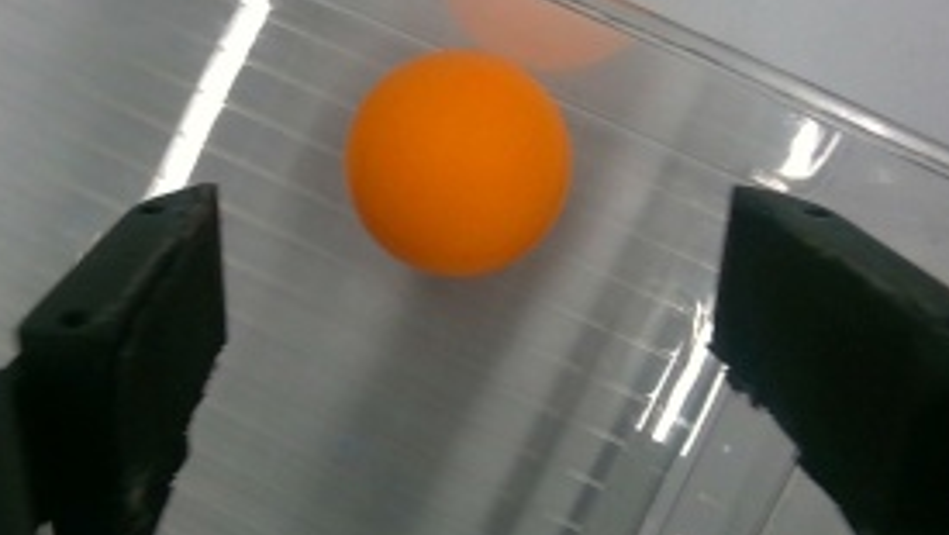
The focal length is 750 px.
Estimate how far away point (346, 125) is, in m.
0.165
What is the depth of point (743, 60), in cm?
15.7
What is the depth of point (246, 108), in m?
0.167
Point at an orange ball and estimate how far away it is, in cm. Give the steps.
Location: (460, 139)
Endpoints: (378, 240), (534, 84)
Span in the image = sqrt((534 - 378)^2 + (240 - 84)^2) = 221 px
Actual span ≈ 3.7 cm
Distance from the camera = focal length * actual span / span in the image = 750 * 3.7 / 221 = 12.6 cm
